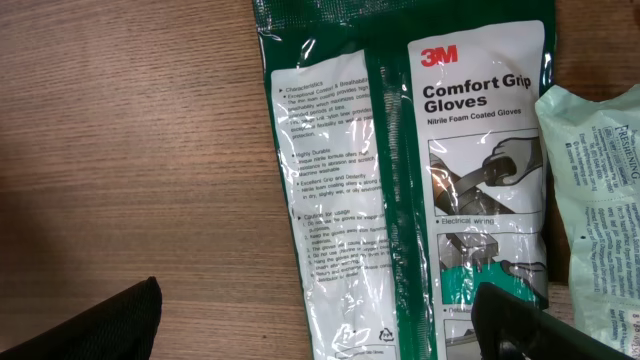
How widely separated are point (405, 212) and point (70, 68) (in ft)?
0.72

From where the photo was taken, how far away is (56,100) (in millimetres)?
206

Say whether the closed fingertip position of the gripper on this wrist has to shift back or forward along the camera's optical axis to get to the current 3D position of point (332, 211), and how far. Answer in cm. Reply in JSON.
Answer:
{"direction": "forward", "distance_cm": 7.8}

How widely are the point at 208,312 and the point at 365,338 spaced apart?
101mm

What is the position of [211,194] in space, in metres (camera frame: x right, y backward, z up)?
(-0.064, -0.196, -0.009)

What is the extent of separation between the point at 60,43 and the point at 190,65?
3.52 inches

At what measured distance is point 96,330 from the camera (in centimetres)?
6.8

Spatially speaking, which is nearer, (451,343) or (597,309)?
(597,309)

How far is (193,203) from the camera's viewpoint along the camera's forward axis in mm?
199

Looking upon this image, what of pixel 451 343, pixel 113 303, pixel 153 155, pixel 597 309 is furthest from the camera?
pixel 153 155

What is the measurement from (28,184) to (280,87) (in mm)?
190

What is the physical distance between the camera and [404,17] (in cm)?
15.6

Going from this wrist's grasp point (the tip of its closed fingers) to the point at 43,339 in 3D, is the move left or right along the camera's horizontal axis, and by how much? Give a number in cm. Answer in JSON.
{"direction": "left", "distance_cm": 5.2}

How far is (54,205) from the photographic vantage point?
0.713ft

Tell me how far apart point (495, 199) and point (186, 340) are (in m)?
0.21

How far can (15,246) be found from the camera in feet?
0.75

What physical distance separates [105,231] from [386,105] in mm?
196

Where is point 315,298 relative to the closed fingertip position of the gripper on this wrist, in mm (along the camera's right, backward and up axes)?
(-1, -87, -32)

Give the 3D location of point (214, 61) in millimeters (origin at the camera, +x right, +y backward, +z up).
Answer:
(-59, -185, 67)

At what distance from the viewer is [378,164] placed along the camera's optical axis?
0.536ft

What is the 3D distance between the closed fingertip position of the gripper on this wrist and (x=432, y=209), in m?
0.09

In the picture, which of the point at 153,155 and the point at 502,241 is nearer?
the point at 502,241

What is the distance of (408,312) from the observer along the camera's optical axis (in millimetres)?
171

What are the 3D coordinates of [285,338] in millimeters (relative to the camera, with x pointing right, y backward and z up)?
(-20, -202, -99)

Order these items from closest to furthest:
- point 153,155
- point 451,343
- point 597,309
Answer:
point 597,309
point 451,343
point 153,155

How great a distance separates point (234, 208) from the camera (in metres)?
0.20

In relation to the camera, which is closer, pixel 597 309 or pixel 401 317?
pixel 597 309
